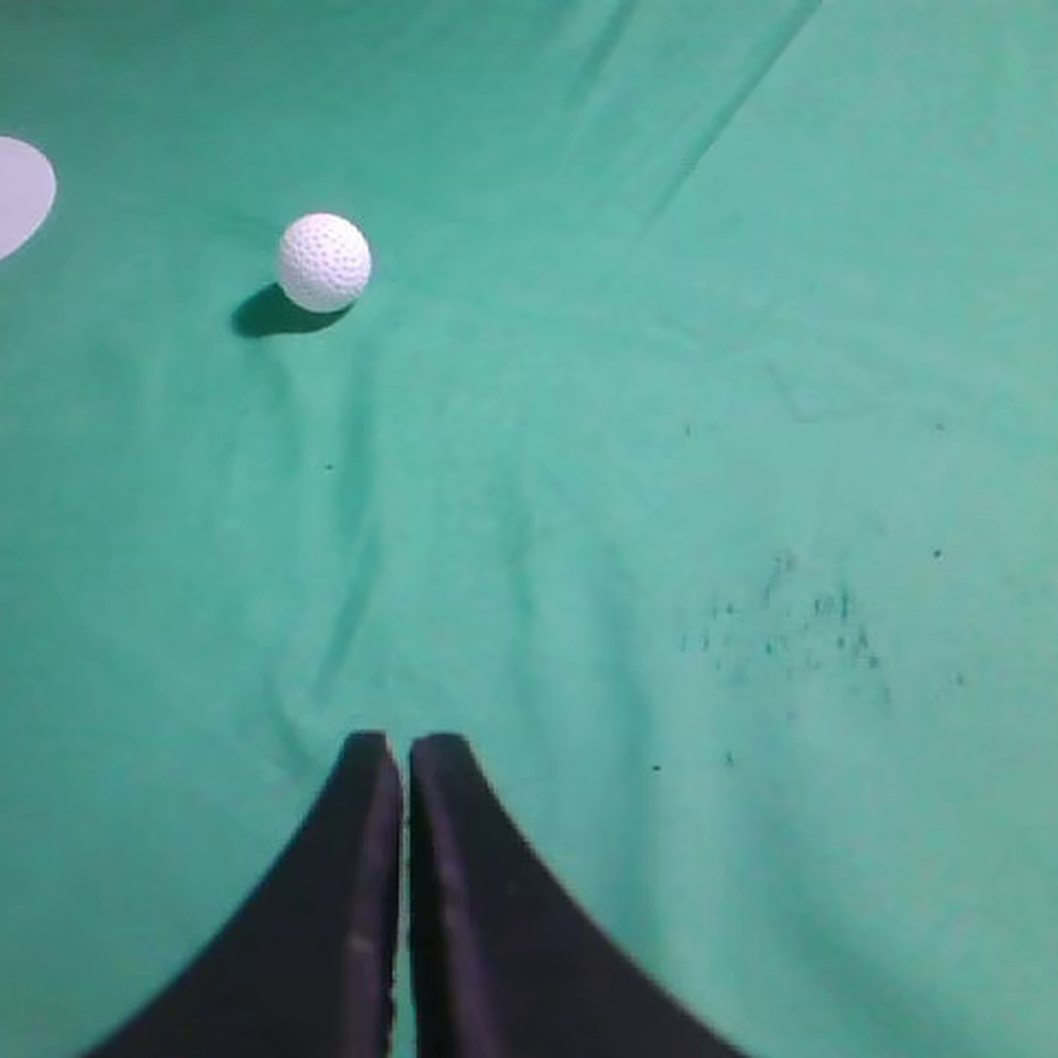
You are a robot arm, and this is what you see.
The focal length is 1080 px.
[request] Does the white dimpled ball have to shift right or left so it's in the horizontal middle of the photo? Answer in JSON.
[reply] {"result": "right"}
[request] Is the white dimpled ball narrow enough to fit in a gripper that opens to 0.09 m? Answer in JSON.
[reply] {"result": true}
